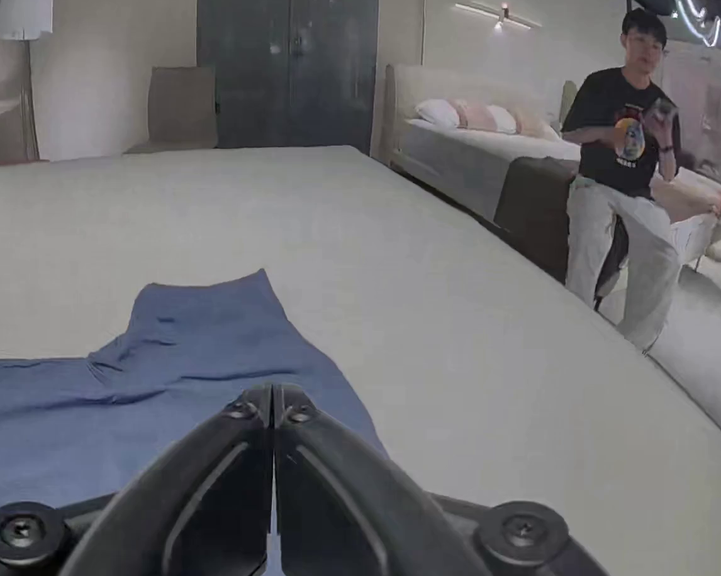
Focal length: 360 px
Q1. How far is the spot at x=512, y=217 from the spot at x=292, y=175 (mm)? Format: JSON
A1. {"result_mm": 1225}

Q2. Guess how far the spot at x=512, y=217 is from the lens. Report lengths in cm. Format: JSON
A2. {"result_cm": 167.3}

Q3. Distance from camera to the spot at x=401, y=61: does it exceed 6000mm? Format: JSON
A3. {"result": false}

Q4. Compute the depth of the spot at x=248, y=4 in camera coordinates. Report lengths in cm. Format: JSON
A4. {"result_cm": 194.4}

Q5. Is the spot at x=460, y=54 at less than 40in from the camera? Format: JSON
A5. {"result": false}

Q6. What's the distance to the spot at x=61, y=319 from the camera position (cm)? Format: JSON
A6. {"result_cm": 30.4}

